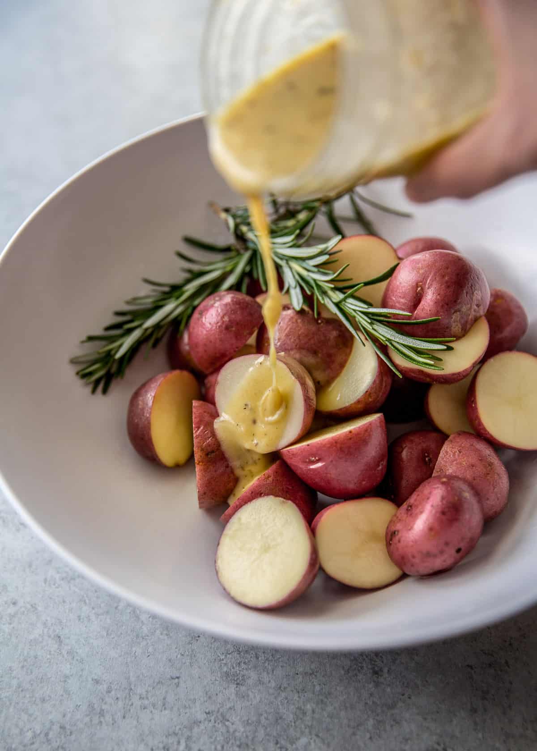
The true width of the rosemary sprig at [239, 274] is 3.9cm.
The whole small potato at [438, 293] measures 4.3cm across.
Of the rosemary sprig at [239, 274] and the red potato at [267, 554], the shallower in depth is the red potato.
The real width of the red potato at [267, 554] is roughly 4.5cm.
